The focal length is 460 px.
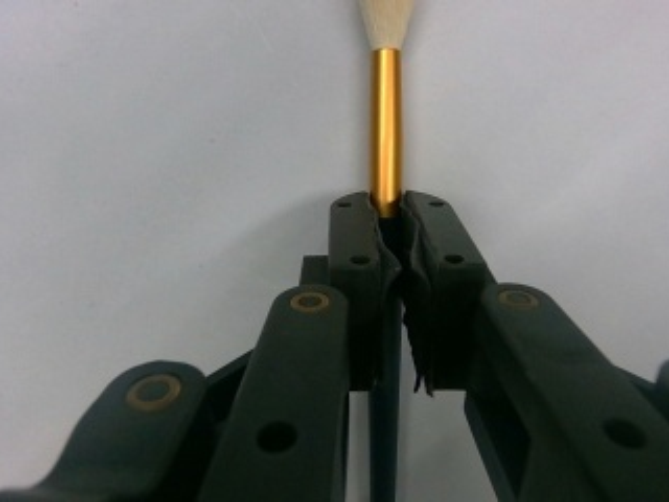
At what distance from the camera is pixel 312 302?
0.245 ft

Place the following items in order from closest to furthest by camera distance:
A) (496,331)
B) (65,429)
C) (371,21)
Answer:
(496,331) < (371,21) < (65,429)

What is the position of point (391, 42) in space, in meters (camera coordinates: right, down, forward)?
(0.013, -0.046, 0.099)

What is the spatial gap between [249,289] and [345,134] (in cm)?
4.4

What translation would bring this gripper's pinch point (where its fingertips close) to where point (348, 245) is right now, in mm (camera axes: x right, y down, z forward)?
(-7, 4, -25)

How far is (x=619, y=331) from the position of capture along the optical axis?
0.111 metres

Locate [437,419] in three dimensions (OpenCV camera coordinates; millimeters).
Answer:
(27, 44, 116)

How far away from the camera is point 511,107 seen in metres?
0.104

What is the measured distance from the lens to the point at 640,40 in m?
0.100

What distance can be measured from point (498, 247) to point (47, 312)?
112 mm

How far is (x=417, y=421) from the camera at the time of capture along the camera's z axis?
11.4cm

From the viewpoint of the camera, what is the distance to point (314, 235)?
0.110m

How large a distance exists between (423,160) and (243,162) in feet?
0.139

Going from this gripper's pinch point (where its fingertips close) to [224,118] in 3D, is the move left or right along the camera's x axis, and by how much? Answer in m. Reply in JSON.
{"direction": "left", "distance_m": 0.035}

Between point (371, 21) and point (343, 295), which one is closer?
point (343, 295)

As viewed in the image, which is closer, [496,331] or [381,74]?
[496,331]

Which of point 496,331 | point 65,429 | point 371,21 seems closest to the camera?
point 496,331

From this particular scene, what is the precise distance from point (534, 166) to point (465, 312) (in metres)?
0.048

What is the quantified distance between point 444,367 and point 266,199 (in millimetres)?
56

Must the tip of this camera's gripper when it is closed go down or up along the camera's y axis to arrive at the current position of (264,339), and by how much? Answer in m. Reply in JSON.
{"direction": "down", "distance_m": 0.017}

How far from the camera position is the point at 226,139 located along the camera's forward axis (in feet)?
0.351

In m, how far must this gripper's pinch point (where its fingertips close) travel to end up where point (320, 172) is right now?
0.019

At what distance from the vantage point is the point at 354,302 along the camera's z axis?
7.9cm

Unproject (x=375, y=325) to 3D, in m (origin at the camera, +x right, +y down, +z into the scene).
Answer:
(0.007, 0.013, 0.080)

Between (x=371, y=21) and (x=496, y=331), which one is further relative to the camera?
(x=371, y=21)

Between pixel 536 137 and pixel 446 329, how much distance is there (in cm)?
5.5

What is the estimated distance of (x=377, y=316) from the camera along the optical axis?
0.080 m
